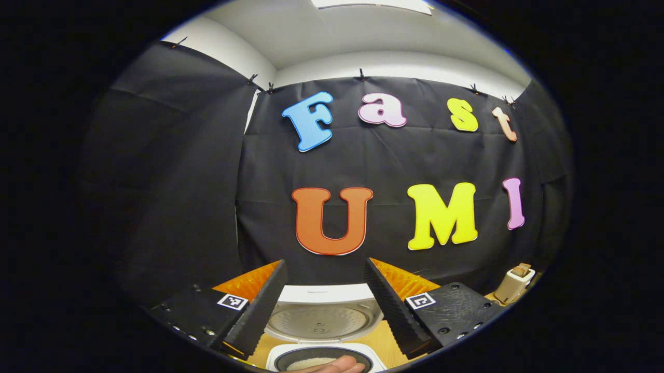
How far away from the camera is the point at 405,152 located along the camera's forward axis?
58.7 cm

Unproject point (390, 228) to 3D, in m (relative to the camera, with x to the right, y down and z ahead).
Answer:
(0.209, 0.160, 0.548)

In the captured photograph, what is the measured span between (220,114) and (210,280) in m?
0.79

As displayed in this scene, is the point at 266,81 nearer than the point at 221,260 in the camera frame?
No

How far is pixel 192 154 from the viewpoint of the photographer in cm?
43.9

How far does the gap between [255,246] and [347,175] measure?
19.44 inches

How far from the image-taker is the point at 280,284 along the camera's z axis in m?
0.12

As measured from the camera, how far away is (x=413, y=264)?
0.50 meters

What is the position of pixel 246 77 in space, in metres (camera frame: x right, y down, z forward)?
(-0.478, -0.715, 0.632)

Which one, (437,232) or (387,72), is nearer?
(437,232)

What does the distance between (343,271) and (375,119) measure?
2.302 feet

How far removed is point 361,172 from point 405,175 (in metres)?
0.17

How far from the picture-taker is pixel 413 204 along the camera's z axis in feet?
1.80

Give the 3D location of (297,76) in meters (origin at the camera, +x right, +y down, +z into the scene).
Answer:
(-0.222, -0.837, 0.828)

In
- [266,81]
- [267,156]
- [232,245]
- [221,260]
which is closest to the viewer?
[221,260]

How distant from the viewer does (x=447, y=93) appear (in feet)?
1.84

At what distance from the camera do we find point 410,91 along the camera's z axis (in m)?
0.61

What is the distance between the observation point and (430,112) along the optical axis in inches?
22.75

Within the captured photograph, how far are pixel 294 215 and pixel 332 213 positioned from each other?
142 mm

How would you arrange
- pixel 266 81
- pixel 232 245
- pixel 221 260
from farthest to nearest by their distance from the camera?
pixel 266 81
pixel 232 245
pixel 221 260

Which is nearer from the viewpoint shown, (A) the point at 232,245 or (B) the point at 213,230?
(B) the point at 213,230

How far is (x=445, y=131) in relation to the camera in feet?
1.81

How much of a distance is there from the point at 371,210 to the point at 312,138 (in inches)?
16.04
